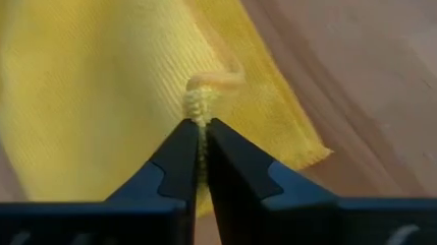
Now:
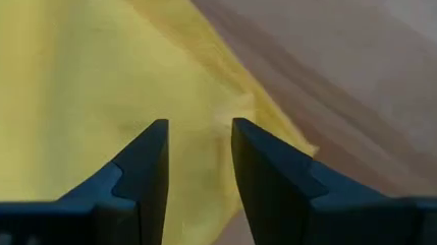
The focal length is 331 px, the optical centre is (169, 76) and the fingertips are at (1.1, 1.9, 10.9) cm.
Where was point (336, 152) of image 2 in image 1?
[341, 155]
